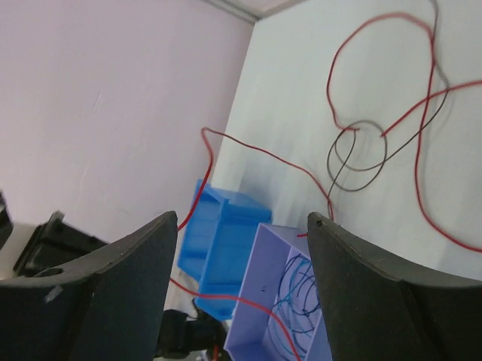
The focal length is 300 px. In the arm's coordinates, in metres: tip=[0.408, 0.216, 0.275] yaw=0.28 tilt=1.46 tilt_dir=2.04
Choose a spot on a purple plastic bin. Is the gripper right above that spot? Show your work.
Purple plastic bin: at (250, 341)
Going straight down, the gripper lands at: (480, 263)
Error right in the image: about -0.367 m
Error up in the image: about -0.072 m
Image right, in the arm's axes = (cos(yaw), sin(yaw)) = (cos(0.28), sin(0.28)) = (0.961, 0.276)
Image up, in the arm's axes = (-sin(yaw), cos(yaw)) = (-0.276, 0.961)
Move = error right * image right + error up * image up = -0.367 * (0.961, 0.276) + (-0.072) * (-0.276, 0.961) = (-0.333, -0.170) m
New position = tip + move = (0.408, 0.216) + (-0.333, -0.170) = (0.075, 0.046) m
Distance to move = sqrt((-0.333)^2 + (-0.170)^2) = 0.374 m
Lined up (within 0.02 m)? 0.374 >= 0.02, so no
